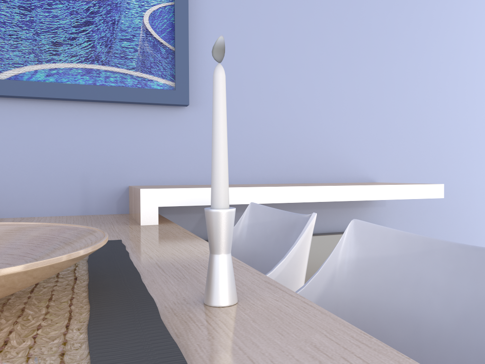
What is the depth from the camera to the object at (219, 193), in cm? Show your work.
Opposite edges: (221, 35), (221, 306)
True size across the line of sight ≈ 35.3 cm
Size in the image = 306 − 35 = 271 px
Focal length ≈ 420 px
Distance = focal length × true size / size in the image = 420 × 35.3 / 271 = 54.7 cm
